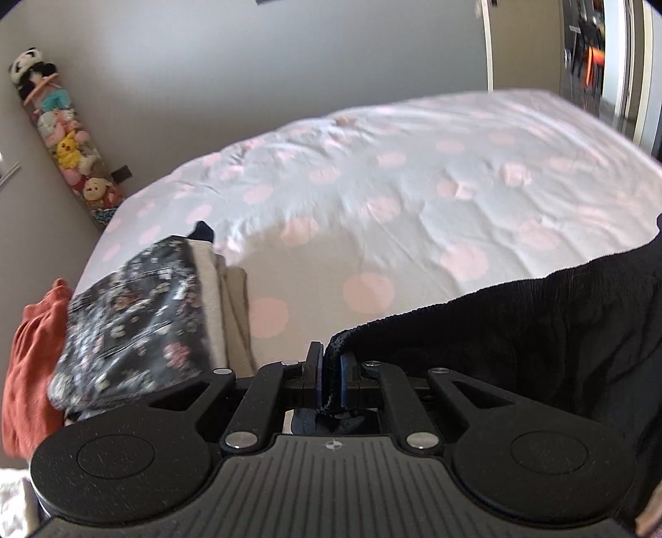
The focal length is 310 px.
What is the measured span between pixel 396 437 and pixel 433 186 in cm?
53.8

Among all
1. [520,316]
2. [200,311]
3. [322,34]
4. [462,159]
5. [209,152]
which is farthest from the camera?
[209,152]

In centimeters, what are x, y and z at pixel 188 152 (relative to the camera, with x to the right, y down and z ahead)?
(-81.6, -69.9, 150.1)

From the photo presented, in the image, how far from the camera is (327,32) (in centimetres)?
117.5

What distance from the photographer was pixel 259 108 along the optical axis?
1414 mm

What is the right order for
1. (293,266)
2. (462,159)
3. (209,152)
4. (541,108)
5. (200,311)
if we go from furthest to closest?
(209,152) → (541,108) → (462,159) → (293,266) → (200,311)

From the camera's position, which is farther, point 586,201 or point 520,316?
point 586,201

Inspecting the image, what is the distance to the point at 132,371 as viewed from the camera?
0.25 meters

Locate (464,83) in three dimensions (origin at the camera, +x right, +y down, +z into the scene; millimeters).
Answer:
(752, -1114, 1410)

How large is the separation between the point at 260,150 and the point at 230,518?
0.87m

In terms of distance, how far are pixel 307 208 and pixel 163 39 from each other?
4.543 ft

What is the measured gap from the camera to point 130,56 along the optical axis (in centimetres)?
100.3

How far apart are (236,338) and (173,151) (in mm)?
1564

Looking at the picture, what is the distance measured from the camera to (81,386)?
0.23 metres

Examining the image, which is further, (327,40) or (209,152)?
(209,152)

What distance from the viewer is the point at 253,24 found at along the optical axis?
3.552ft

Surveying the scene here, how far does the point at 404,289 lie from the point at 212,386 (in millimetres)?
342

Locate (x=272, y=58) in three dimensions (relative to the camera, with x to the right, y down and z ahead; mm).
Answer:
(-304, -1087, 1232)

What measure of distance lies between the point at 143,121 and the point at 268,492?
1.84 m

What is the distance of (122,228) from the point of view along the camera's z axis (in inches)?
28.60

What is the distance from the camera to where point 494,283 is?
37.5 cm

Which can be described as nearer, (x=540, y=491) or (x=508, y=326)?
(x=540, y=491)

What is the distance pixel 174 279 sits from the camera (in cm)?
34.7
